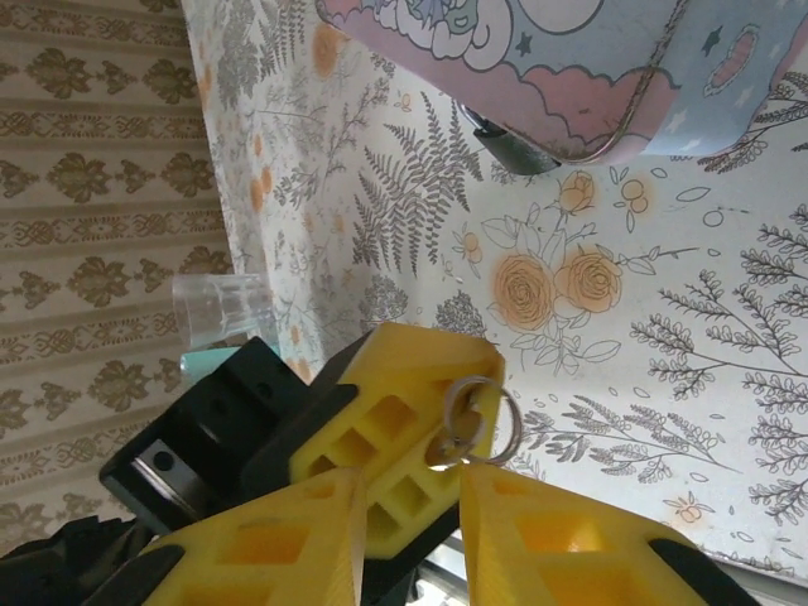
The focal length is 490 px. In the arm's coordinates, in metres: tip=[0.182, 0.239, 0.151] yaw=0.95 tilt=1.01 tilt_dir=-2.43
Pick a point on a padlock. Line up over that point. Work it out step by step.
Padlock: at (504, 144)
Spot straight below the gripper: (753, 349)
Error right in the image: about -0.091 m
Error up in the image: about 0.071 m
Image right, in the arm's axes = (cos(yaw), sin(yaw)) = (cos(0.95), sin(0.95)) = (0.582, 0.813)
Image up, in the arm's axes = (-sin(yaw), cos(yaw)) = (-0.813, 0.582)
Move = error right * image right + error up * image up = -0.091 * (0.582, 0.813) + 0.071 * (-0.813, 0.582) = (-0.111, -0.033) m
New position = tip + move = (0.182, 0.239) + (-0.111, -0.033) = (0.071, 0.206) m
Length of the move = sqrt((-0.111)^2 + (-0.033)^2) = 0.116 m
Lined up to begin with (within 0.02 m)? 0.116 >= 0.02, so no
